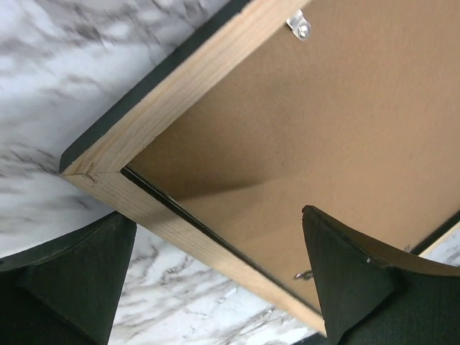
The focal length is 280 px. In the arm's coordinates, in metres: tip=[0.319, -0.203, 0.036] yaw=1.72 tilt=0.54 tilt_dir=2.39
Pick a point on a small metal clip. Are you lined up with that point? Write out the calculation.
Small metal clip: pixel (297, 23)
Where the gripper would land: (209, 197)
Offset right in the picture ≈ 0.044 m
Offset up in the picture ≈ 0.087 m
Picture right, in the arm's axes = (cos(yaw), sin(yaw)) = (cos(1.72), sin(1.72)) = (-0.149, 0.989)
Picture up, in the arm's axes = (-sin(yaw), cos(yaw)) = (-0.989, -0.149)
Move = offset right × picture right + offset up × picture up = 0.044 × (-0.149, 0.989) + 0.087 × (-0.989, -0.149) = (-0.093, 0.031) m
New position = tip + move = (0.319, -0.203) + (-0.093, 0.031) = (0.226, -0.172) m
Distance to move = √((-0.093)² + 0.031²) = 0.098 m
Lined up (within 0.02 m)? 0.098 ≥ 0.02, so no
